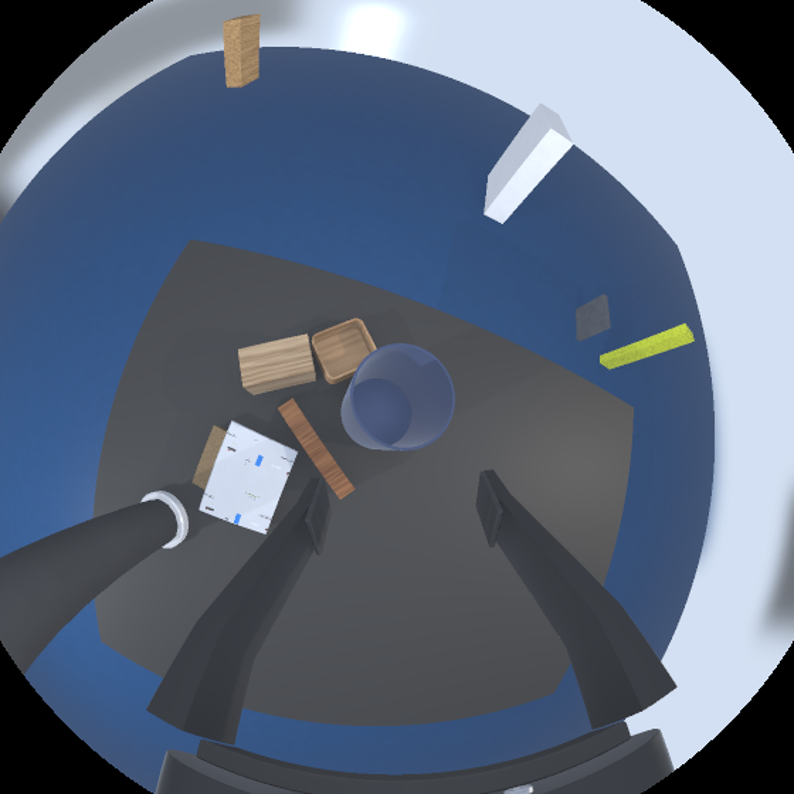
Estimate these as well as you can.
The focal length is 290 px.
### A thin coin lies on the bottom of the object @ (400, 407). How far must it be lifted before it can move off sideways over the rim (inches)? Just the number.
6

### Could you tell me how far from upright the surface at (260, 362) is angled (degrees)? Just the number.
90

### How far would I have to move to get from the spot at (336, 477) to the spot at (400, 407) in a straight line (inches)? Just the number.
6

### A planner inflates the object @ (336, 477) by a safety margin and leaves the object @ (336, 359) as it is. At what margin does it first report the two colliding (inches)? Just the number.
2

